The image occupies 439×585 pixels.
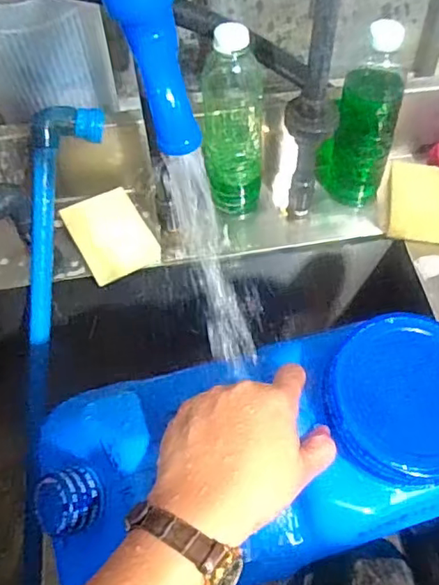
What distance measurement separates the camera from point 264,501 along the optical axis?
1.029ft

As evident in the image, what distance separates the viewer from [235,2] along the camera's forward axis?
2.145 ft

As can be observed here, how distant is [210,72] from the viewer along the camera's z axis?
545 mm

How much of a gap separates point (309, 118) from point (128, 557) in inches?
16.17

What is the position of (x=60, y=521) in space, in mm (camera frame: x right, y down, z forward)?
(-92, 134, 333)

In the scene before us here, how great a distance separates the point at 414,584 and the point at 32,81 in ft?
2.502

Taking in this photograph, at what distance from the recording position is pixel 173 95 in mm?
249

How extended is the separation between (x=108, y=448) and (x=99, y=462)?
0.010 meters

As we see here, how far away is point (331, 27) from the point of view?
0.455 m

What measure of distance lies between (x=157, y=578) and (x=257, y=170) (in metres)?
0.458

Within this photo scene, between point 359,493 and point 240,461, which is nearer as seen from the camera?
point 240,461

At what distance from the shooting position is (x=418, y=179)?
65.4cm

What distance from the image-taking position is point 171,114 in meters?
0.252

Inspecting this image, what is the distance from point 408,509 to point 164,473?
19.5 cm

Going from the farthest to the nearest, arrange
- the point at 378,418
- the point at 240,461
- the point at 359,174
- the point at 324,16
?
the point at 359,174 → the point at 324,16 → the point at 378,418 → the point at 240,461

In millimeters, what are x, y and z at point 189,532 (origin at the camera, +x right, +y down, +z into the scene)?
(-15, 121, 284)

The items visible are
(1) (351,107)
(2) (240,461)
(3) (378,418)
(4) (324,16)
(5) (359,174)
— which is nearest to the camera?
(2) (240,461)

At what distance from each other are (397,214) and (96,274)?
0.339m

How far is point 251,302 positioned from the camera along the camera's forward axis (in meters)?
0.650

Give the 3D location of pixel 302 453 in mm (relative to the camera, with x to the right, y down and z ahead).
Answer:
(51, 99, 340)

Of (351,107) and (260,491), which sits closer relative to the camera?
(260,491)

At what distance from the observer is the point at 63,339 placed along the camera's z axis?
0.692 meters

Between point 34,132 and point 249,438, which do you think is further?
point 34,132
